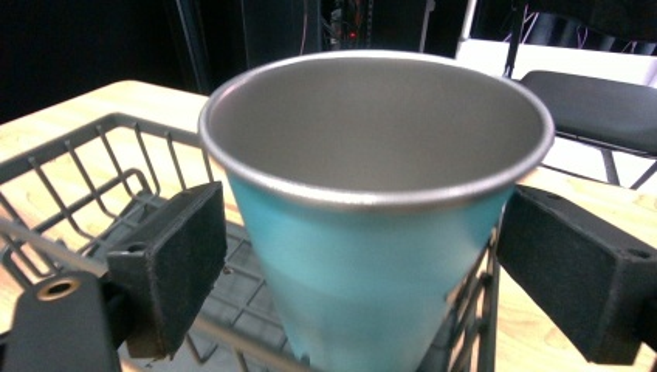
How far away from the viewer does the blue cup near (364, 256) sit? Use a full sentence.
The blue cup near (364, 256) appears at a camera distance of 7 centimeters.
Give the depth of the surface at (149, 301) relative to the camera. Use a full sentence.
Seen from the camera, the surface at (149, 301) lies at a depth of 6 centimeters.
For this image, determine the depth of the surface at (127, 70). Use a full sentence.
The distance from the camera to the surface at (127, 70) is 126 centimeters.
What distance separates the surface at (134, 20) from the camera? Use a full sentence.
In this image, the depth of the surface at (134, 20) is roughly 123 centimeters.
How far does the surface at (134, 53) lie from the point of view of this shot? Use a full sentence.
The range from the camera to the surface at (134, 53) is 126 centimeters.
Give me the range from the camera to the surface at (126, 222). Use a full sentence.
The distance from the camera to the surface at (126, 222) comes out to 22 centimeters.
